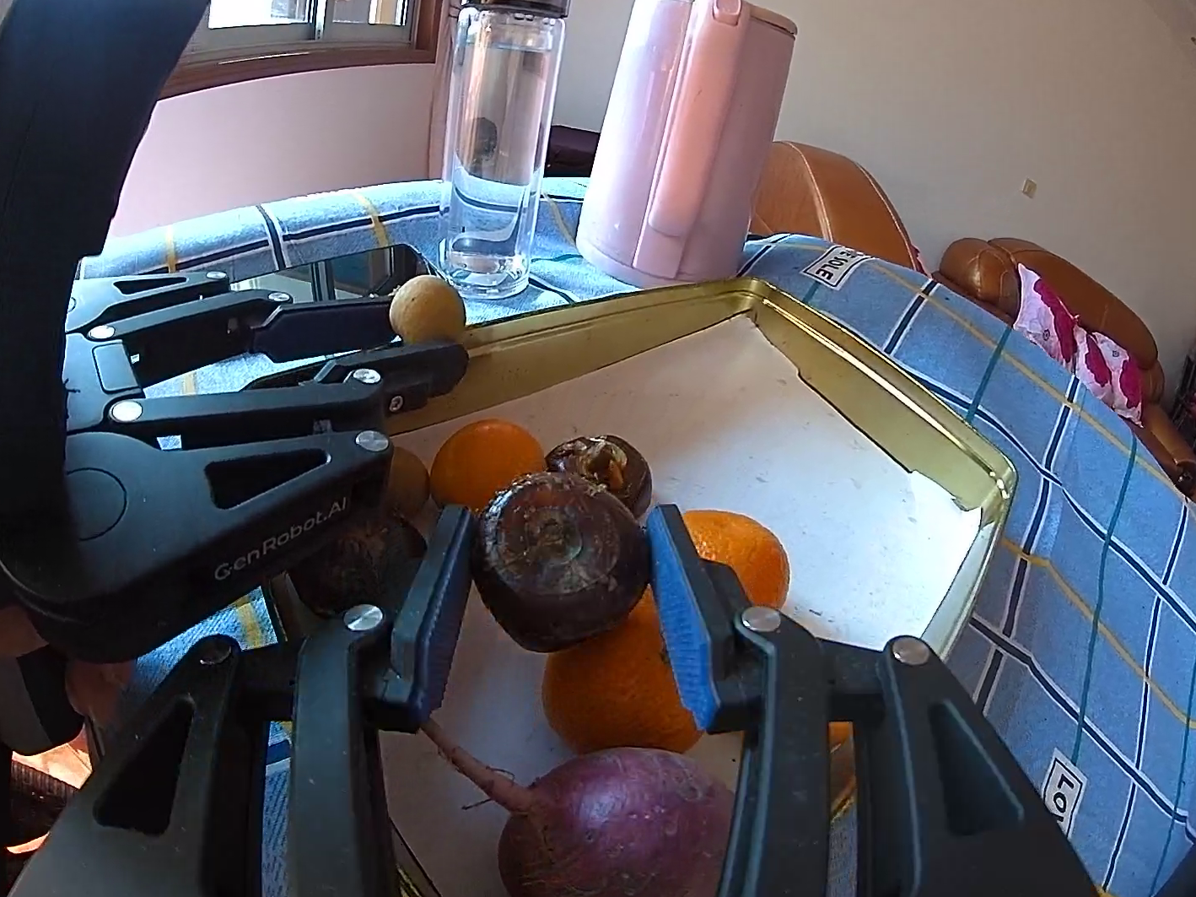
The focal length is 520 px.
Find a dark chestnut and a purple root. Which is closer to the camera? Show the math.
Dark chestnut: pixel (560, 560), depth ≈ 10.6 cm
Purple root: pixel (619, 826), depth ≈ 6.4 cm
Comparison: 6.4 < 10.6
Closer: purple root
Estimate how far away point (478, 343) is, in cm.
20.3
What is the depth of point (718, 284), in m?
0.27
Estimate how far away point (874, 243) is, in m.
1.02
